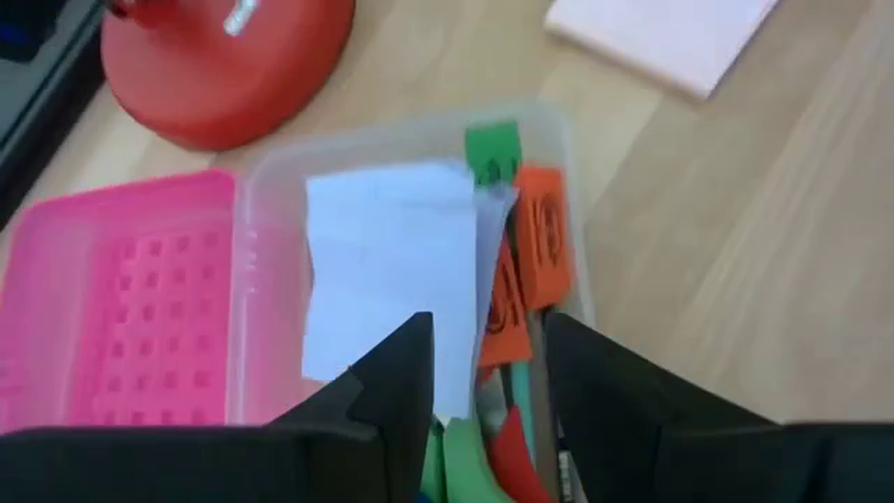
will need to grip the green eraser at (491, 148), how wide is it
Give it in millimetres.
21 mm
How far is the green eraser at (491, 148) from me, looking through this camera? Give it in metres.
0.16 m
